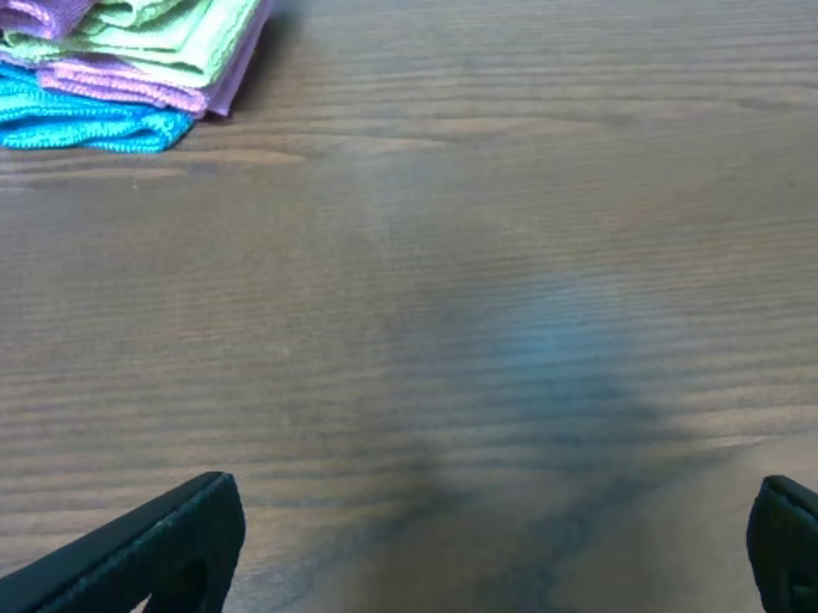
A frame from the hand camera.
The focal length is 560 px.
**Relative to where the hand is now, is the purple cloth located at <99, 77> left or right?**
left

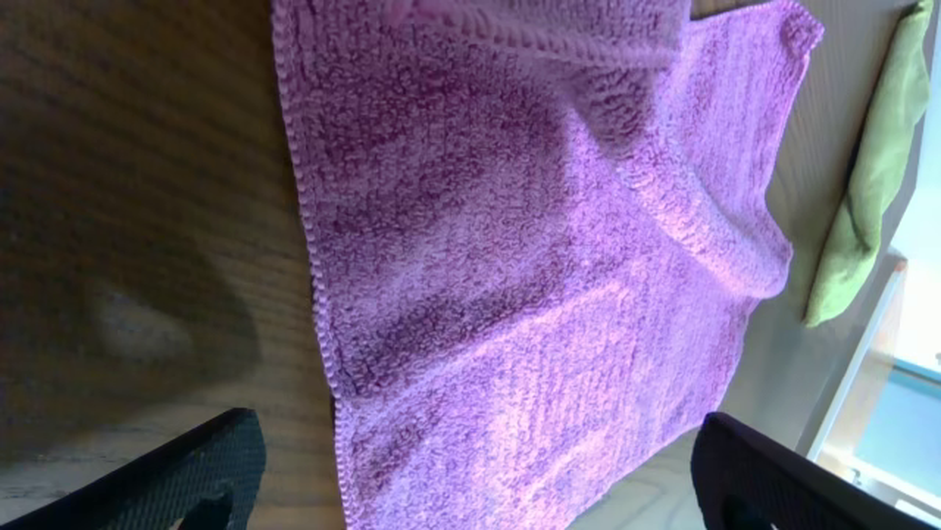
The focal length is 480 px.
**Relative to where the hand is now, is the purple cloth located at <550, 249> left or right?**
right

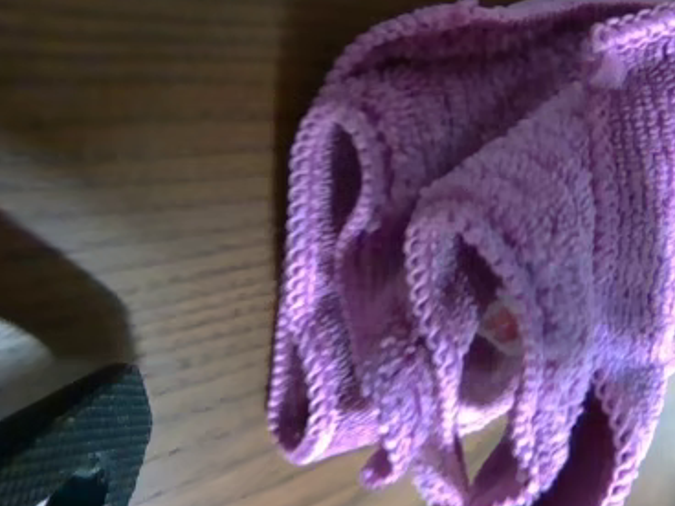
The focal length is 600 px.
**Relative to where the hand is now, is the purple cloth located at <531, 149> left or right?**
right

